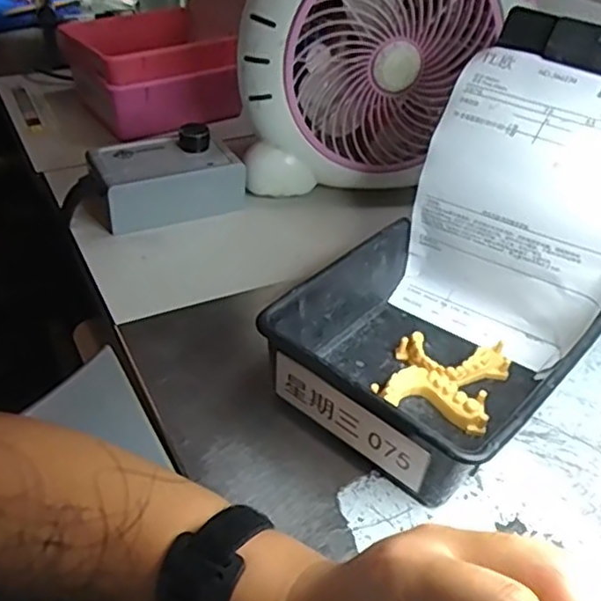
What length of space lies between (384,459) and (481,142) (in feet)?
0.737

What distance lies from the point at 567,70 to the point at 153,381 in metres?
0.341

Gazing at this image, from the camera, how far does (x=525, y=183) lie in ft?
1.461

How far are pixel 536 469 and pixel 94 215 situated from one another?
0.410 metres

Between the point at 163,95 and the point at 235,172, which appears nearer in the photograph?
the point at 235,172

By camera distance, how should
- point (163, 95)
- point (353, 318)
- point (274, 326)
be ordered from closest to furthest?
point (274, 326)
point (353, 318)
point (163, 95)

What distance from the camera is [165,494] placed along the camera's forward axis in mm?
322

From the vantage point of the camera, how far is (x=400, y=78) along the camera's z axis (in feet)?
1.953

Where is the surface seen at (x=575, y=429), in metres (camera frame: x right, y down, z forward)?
(0.185, 0.088, 0.449)

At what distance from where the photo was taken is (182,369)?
1.516 feet

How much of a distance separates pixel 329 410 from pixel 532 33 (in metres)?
0.283

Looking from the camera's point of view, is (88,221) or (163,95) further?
(163,95)

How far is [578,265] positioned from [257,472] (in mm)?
250

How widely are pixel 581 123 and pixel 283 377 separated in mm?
246

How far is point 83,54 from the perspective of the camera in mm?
820

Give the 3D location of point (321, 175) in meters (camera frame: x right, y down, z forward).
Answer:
(0.020, -0.123, 0.657)

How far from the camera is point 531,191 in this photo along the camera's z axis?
0.444 meters

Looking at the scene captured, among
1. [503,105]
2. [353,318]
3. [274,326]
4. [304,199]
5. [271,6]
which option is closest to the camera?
[274,326]

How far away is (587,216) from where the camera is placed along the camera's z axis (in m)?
0.430

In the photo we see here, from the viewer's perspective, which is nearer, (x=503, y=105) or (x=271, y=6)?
(x=503, y=105)

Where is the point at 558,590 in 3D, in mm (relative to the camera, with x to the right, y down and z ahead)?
(85, 96, 215)

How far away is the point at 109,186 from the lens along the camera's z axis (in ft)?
1.833

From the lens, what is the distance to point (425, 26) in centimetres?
59.2
